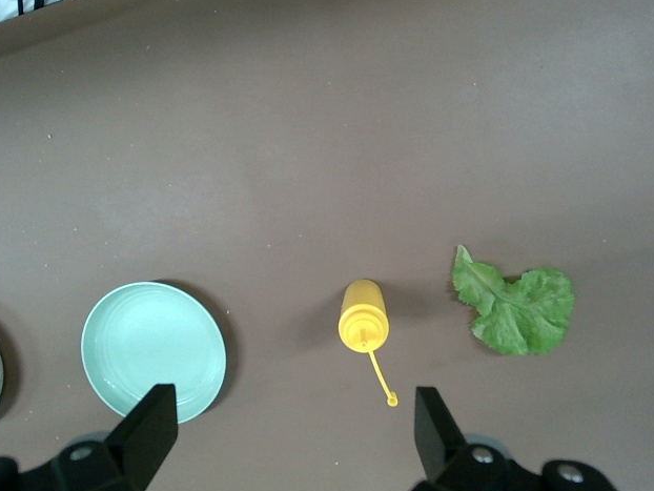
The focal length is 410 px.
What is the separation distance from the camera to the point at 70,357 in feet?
1.88

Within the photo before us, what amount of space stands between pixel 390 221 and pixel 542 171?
0.19 metres

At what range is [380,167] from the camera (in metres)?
0.50

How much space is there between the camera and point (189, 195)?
0.53 m

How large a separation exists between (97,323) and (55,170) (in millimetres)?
212

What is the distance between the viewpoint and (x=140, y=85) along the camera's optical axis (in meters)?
0.52

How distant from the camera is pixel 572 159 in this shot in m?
0.48

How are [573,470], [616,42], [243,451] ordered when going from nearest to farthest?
[573,470], [616,42], [243,451]

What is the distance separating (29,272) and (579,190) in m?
0.73

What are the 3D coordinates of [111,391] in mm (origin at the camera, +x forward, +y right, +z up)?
(555, -296, -202)

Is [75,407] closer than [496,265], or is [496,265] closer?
[496,265]

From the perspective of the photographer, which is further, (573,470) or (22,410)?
(22,410)

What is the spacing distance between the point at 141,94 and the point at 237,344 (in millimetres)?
349

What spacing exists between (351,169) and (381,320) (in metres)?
0.21

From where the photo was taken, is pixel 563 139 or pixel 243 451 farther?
pixel 243 451

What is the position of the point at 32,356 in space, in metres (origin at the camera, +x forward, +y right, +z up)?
(0.578, -0.424, -0.160)

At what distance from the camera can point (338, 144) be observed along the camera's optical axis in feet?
1.65

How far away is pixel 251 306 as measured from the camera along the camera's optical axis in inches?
21.20

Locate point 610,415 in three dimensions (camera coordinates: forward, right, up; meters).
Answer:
(0.514, 0.362, -0.218)

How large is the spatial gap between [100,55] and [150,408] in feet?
1.78

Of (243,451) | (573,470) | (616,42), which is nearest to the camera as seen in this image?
(573,470)

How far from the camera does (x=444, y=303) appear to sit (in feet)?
1.69

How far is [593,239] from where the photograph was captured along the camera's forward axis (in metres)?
0.49
